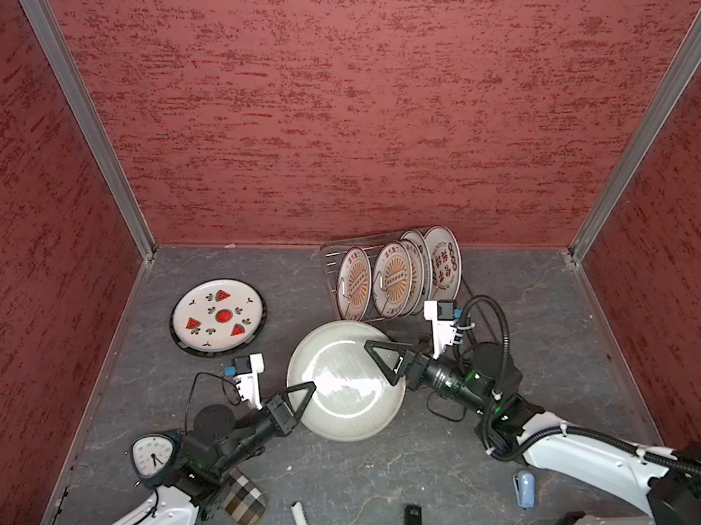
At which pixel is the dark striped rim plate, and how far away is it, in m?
(213, 316), 1.081 m
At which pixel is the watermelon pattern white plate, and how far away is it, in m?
(213, 316), 1.081 m
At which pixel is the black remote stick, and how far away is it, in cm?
(413, 514), 78.3 cm
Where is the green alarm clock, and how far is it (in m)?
(158, 458), 0.827 m
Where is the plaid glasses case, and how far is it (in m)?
(243, 501), 0.789 m
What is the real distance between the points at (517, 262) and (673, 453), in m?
0.80
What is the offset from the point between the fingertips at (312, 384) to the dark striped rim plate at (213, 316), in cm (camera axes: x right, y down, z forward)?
-25.7, -10.4, 29.1
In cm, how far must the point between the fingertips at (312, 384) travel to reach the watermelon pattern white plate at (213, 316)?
40.2
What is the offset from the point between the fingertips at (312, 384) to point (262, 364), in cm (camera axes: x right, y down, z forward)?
-8.1, -4.2, -4.2
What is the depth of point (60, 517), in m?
0.81
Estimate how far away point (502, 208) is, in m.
1.19
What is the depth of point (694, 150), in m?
0.89
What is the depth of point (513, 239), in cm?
127.1
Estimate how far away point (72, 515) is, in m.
0.81
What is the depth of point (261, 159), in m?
1.07
